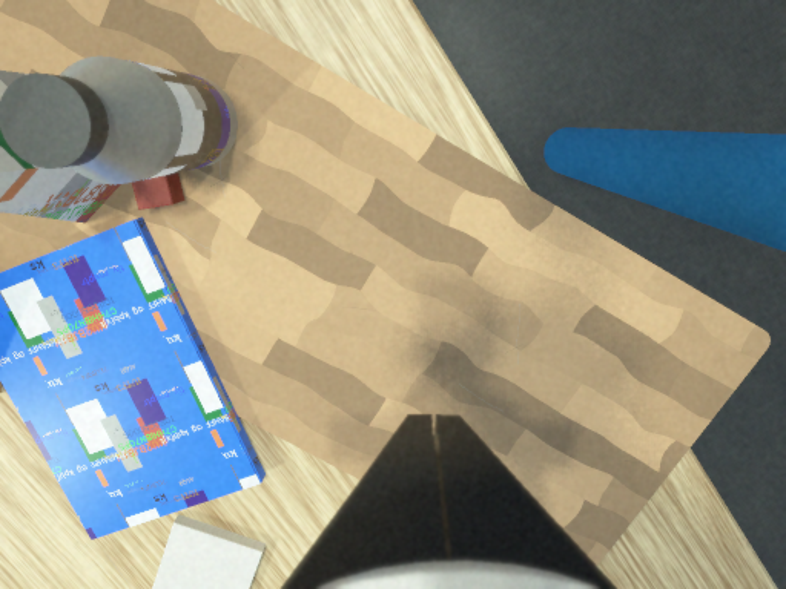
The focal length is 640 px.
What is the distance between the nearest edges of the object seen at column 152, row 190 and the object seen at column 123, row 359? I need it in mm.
Approximately 9 millimetres

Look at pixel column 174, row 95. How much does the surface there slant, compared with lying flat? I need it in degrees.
Approximately 90 deg

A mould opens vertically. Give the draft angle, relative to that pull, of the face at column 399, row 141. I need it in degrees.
Approximately 90 deg

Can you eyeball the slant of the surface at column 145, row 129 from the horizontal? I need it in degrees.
Approximately 69 deg

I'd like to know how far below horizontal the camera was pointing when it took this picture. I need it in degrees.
Approximately 75 deg

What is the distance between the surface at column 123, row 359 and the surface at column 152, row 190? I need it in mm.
Approximately 104 millimetres

